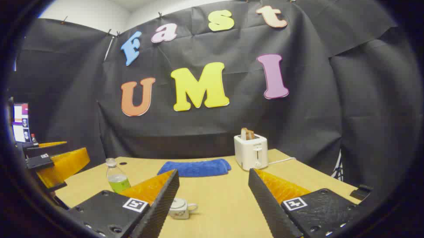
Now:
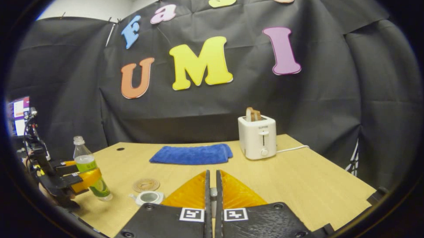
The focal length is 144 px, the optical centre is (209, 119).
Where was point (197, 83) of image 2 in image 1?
[197, 105]
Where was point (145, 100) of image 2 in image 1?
[146, 119]
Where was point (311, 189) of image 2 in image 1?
hidden
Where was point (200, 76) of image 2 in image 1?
[200, 99]
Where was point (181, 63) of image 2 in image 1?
[182, 86]
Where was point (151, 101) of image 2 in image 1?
[153, 120]
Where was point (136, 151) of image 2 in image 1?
[140, 166]
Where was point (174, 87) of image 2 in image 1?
[175, 108]
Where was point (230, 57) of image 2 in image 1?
[227, 82]
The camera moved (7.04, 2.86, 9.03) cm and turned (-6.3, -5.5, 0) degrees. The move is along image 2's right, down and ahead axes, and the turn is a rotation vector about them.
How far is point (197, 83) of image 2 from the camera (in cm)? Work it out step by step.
In image 1: (197, 105)
Lens distortion: too large to triangulate
Estimated depth ≈ 72.6 cm
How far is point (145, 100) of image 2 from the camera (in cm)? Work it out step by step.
In image 1: (146, 119)
Lens distortion: too large to triangulate
Estimated depth ≈ 82.2 cm
